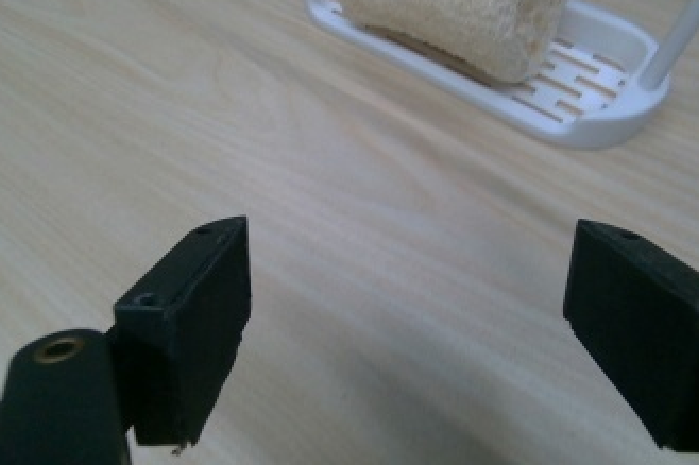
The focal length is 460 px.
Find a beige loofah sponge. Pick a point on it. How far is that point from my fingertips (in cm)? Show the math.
Where the fingertips would meet: at (399, 236), depth ≈ 11.2 cm
Beige loofah sponge: at (470, 3), depth ≈ 15.4 cm
Ahead = object depth - fingertip depth = 15.4 - 11.2 = 4.2 cm
Right of the fingertips ≈ 2.7 cm
Down from the fingertips ≈ -7.6 cm
Straight-line distance = √(ahead² + right² + down²) = √(4.2² + 2.7² + (-7.6)²) = 9.1 cm
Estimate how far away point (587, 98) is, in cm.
18.5
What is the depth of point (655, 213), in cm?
16.0
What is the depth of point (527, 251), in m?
0.15
